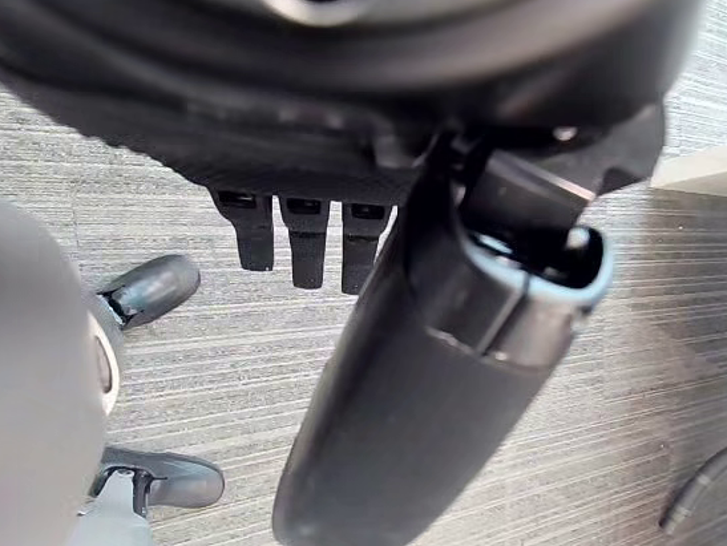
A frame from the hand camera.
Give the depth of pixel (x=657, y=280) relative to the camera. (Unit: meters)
Somewhere near 0.961 m.
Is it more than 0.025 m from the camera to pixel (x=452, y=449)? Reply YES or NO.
YES.
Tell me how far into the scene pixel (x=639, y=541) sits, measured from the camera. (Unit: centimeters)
Its depth is about 93.0 cm.
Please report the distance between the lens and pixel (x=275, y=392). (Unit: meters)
Estimated at 0.649 m.
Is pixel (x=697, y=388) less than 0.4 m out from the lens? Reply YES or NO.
NO.
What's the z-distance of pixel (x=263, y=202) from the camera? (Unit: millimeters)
It's about 120 mm away.
